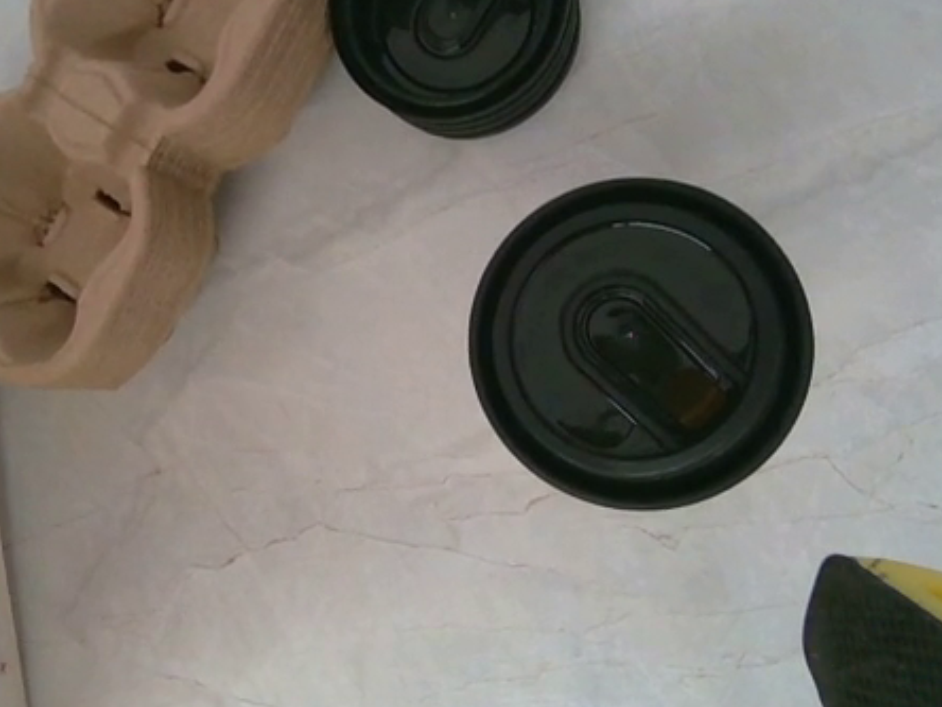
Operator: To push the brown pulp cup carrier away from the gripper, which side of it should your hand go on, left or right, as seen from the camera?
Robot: Right.
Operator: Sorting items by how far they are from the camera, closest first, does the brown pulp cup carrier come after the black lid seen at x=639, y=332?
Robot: Yes.
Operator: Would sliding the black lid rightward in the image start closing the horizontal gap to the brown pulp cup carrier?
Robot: No.
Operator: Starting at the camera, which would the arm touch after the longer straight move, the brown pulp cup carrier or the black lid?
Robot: The brown pulp cup carrier.
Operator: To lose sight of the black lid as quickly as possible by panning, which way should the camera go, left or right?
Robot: Left.
